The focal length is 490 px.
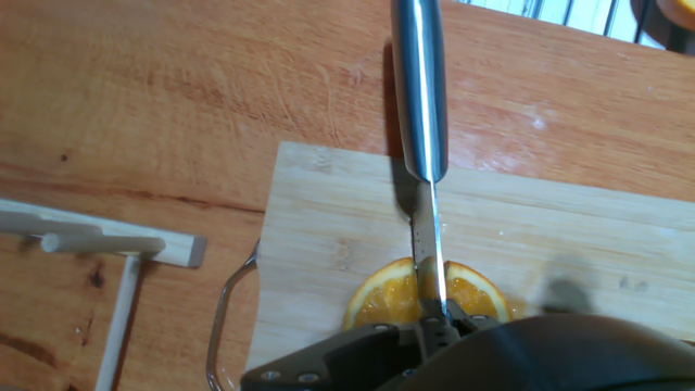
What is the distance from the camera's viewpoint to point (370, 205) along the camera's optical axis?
297 mm

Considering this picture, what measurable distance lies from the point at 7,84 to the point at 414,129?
1.019ft

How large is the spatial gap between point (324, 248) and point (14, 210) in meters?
0.20

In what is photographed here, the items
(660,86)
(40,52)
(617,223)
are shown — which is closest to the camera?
(617,223)

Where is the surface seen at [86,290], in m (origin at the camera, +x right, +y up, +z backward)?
(-0.176, -0.061, -0.325)

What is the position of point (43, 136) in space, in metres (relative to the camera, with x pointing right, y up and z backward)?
(-0.216, 0.043, -0.343)

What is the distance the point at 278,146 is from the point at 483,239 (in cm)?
14.4

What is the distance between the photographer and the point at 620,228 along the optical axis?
28.1 cm

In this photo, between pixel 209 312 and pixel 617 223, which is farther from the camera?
pixel 209 312

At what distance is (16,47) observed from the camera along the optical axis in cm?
35.5

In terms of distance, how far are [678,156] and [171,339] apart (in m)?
0.34

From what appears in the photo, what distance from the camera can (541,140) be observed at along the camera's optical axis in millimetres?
309

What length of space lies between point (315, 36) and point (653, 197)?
23.1cm

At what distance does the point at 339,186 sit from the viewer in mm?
301

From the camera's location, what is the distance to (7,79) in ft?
1.16

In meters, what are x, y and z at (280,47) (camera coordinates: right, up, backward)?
(-0.050, 0.102, -0.335)

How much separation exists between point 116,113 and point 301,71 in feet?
0.43

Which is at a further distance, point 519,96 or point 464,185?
point 519,96

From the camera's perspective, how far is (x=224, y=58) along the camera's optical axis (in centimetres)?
33.8

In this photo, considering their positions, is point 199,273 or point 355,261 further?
point 199,273

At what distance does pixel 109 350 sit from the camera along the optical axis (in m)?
0.30

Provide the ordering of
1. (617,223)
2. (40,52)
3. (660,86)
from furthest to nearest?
1. (40,52)
2. (660,86)
3. (617,223)

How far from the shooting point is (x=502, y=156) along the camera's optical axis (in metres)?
0.31
